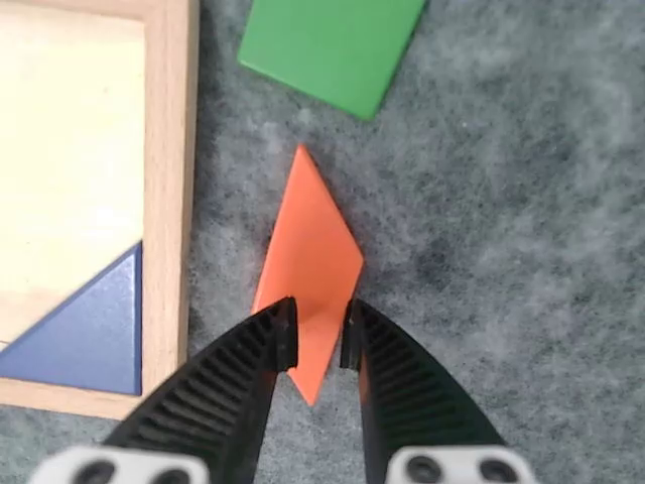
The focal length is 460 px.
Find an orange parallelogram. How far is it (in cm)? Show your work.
Location: (312, 252)
Opposite edges: (264, 263), (354, 289)
Apparent size = √((354 − 264)² + (289 − 263)²) = 94 px
Real size ≈ 2.6 cm
Distance = focal length × real size / apparent size = 460 × 2.6 / 94 = 12.7 cm
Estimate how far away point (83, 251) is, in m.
0.132
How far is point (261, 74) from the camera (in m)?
0.113
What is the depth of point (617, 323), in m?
0.138
